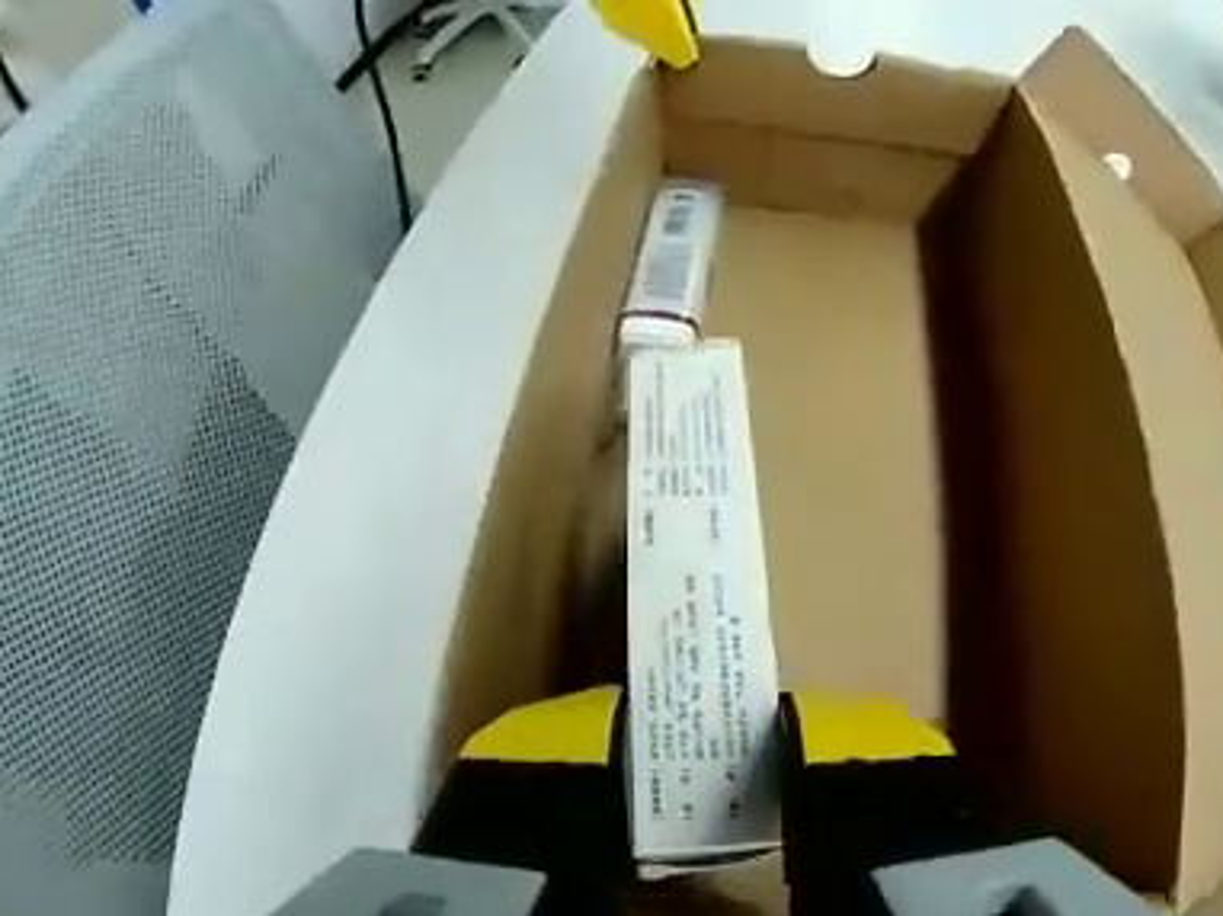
Q1. Suppose the label located at [670, 257] doesn't move. Would the long white printed carton located at [699, 597] have to travel farther from the camera or closer to the camera to reach it?
Options: farther | closer
A1. farther

Q2. Hey, can you tell me if the long white printed carton located at [699, 597] is wider than 6.2 cm?
Options: No | Yes
A2. No

Q3. Going by the picture alone, is the label located at [670, 257] up or down from the long white printed carton located at [699, 597]? One word.
Options: up | down
A3. up

